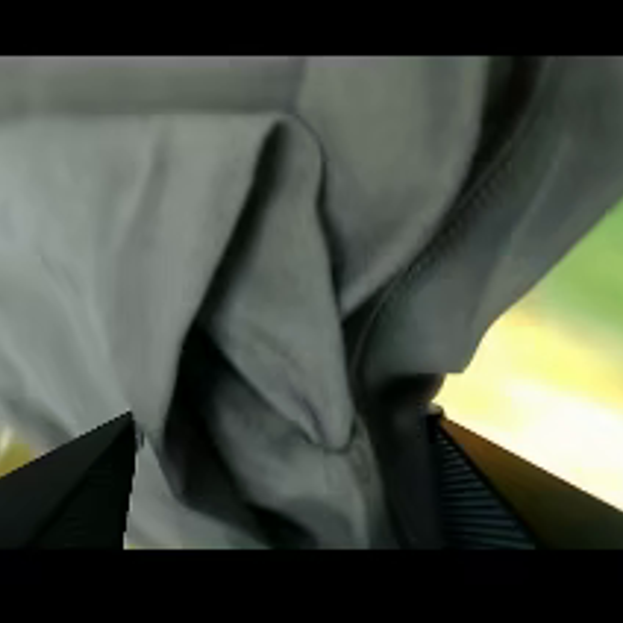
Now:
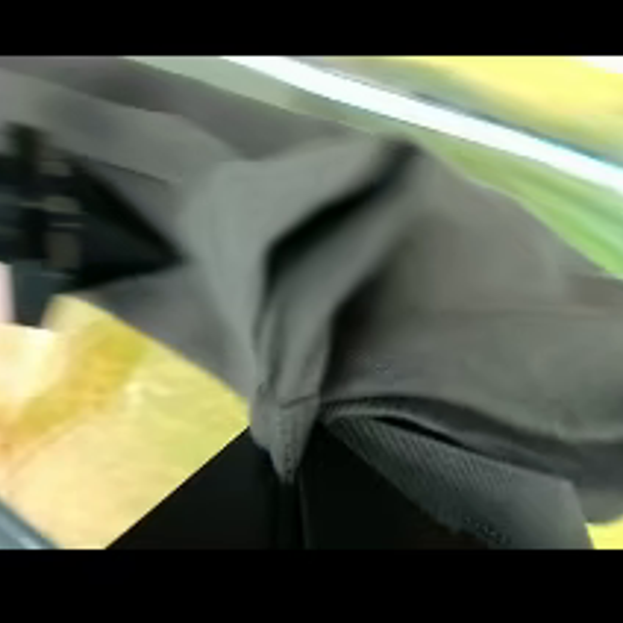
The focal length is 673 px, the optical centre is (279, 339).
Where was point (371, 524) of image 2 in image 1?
on the gripper
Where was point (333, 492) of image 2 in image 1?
on the gripper
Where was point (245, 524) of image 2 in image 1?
on the gripper
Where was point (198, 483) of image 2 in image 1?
on the gripper
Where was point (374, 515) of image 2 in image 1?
on the gripper
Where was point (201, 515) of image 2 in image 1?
on the gripper
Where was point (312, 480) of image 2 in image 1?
on the gripper
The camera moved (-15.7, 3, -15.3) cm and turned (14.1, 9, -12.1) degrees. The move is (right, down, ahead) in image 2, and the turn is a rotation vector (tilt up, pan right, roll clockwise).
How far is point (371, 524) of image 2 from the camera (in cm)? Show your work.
Match in image 1: it moves with the camera, so can't triangulate
Depth ≈ 10.8 cm
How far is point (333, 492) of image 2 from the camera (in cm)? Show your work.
Match in image 1: it moves with the camera, so can't triangulate
Depth ≈ 12.0 cm
